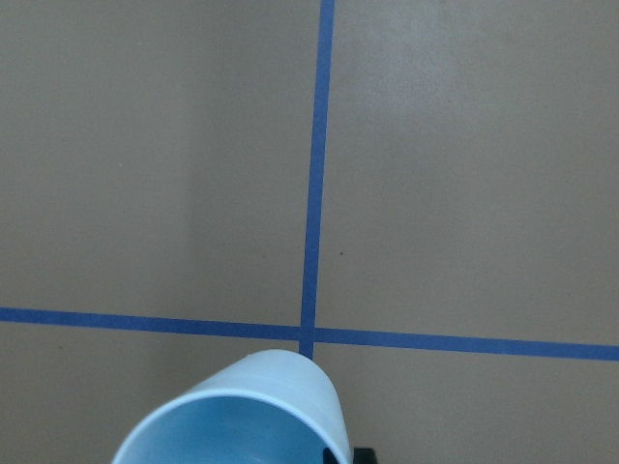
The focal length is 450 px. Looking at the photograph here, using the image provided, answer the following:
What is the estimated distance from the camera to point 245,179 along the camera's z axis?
0.32 m

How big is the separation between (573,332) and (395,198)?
0.15 m

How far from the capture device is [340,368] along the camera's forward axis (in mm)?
305

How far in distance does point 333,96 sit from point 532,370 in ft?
0.76

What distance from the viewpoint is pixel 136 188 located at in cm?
32.0

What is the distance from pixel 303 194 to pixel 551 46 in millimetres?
199

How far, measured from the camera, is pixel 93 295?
318 mm

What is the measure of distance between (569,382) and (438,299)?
0.10 meters

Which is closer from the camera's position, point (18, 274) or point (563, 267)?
point (563, 267)

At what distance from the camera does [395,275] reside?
30.6cm

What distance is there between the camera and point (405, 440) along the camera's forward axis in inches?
11.83

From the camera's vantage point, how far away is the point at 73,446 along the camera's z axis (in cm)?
31.4

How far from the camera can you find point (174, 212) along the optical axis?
1.041ft

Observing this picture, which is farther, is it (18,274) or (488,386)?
(18,274)

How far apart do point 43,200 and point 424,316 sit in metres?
0.28

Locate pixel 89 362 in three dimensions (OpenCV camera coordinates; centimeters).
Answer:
(-15.6, 9.3, 31.6)

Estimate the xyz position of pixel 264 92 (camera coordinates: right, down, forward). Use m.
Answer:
(-0.032, -0.098, 0.317)

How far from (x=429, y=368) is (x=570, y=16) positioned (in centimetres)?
26.1

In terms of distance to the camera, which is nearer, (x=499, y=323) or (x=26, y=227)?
(x=499, y=323)

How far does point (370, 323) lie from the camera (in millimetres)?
306

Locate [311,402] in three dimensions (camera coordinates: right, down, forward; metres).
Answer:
(0.001, 0.067, 0.172)
